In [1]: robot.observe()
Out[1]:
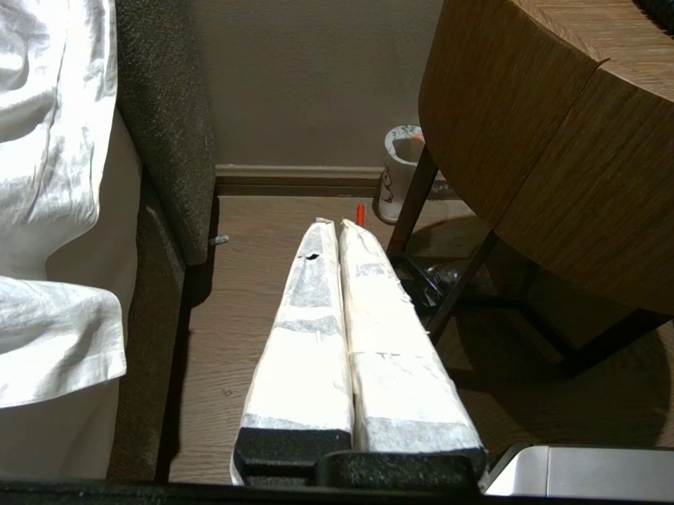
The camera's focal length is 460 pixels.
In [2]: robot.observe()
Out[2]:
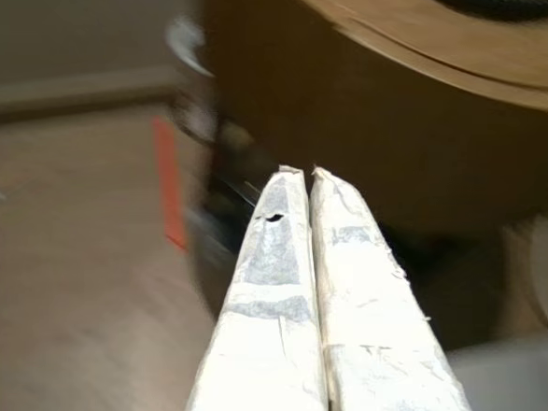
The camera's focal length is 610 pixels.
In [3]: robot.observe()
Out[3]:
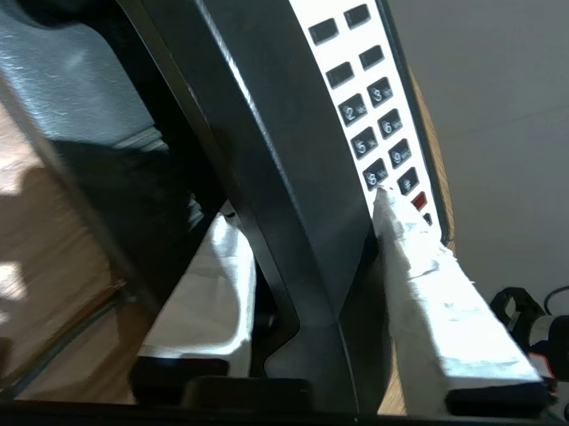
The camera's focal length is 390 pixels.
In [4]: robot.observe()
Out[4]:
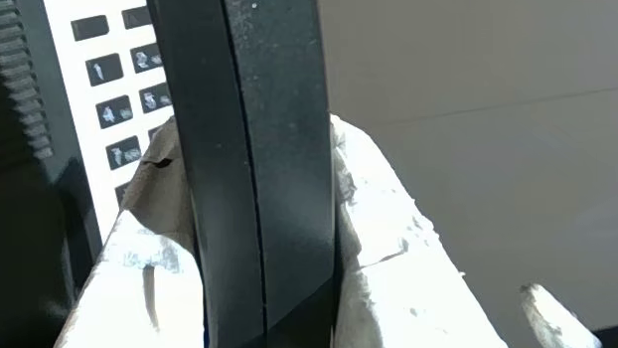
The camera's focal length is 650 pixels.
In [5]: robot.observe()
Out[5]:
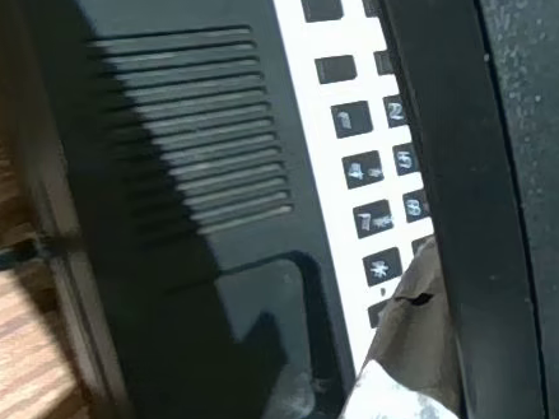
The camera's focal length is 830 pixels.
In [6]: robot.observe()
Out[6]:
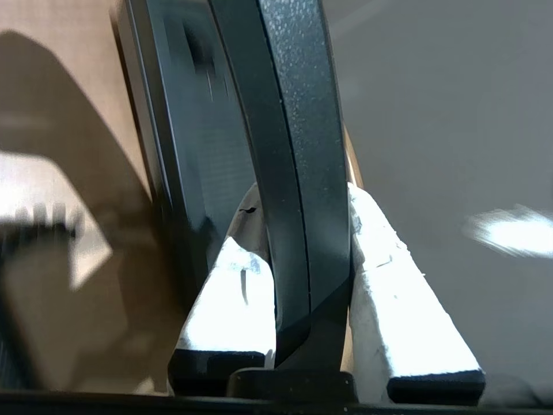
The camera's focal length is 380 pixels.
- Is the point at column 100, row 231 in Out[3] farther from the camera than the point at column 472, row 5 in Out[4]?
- no
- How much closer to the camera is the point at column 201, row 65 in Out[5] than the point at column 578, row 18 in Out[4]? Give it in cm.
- 46.8 cm
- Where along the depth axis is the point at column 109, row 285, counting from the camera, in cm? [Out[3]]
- 14.3 cm
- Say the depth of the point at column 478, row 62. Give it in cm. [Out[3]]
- 66.2 cm
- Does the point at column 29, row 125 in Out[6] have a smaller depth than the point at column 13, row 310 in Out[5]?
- yes
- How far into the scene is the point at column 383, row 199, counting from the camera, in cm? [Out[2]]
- 44.3 cm
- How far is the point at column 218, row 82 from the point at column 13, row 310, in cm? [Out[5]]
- 8.7 cm
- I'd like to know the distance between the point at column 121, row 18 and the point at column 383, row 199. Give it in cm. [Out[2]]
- 59.0 cm
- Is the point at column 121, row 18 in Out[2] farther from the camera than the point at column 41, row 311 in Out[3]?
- yes
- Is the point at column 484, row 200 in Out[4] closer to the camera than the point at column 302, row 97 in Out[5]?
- no
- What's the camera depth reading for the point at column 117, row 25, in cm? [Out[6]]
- 25.0 cm
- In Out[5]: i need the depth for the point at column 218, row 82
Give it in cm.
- 24.6 cm
